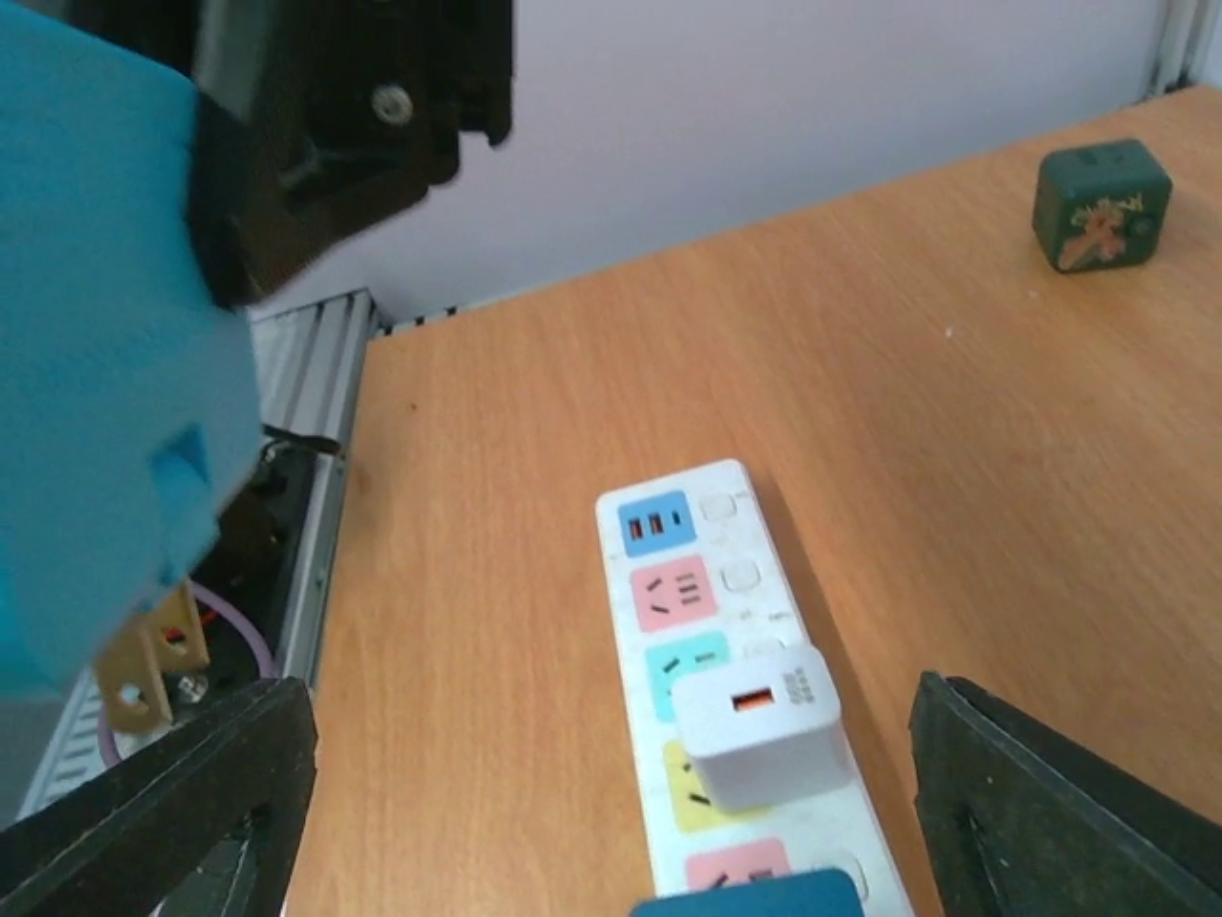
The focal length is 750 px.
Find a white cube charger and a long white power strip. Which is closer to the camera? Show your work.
White cube charger: pixel (757, 717), depth ≈ 22.9 cm
Long white power strip: pixel (697, 591), depth ≈ 32.9 cm
Depths: 22.9 < 32.9
Answer: white cube charger
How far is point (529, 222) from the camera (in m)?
0.655
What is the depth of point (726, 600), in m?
0.322
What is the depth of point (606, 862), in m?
0.287
